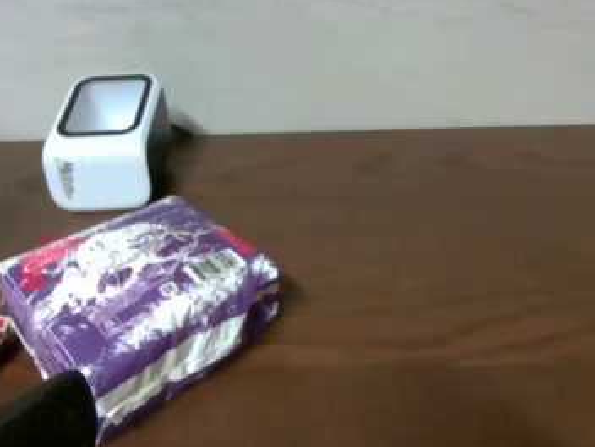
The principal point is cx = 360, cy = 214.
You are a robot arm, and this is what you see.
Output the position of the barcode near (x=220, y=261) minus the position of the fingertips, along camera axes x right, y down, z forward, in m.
[-0.079, -0.008, 0.216]
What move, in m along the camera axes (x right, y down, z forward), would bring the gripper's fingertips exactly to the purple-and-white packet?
[-0.112, 0.008, 0.186]
